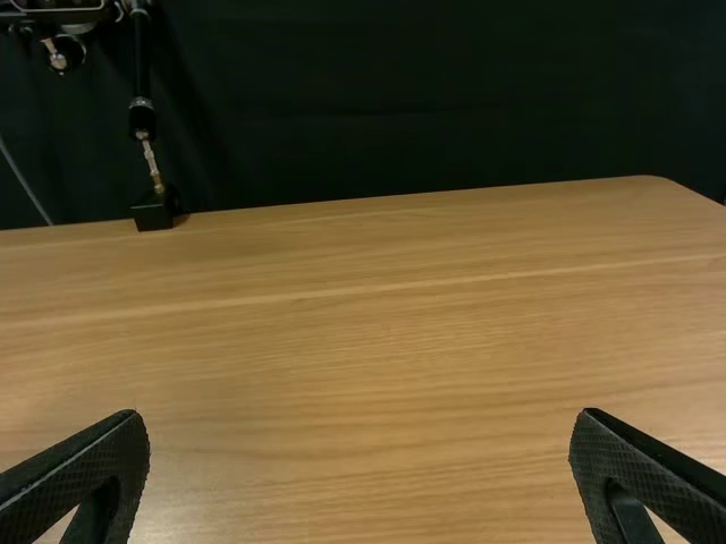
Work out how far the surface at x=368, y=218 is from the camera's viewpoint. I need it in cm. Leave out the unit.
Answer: 56.1
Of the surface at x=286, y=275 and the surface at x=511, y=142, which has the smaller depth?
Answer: surface at x=286, y=275
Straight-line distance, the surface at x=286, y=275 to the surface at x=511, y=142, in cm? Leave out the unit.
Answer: 44.6
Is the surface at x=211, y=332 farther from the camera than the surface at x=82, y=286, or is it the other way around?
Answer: surface at x=82, y=286
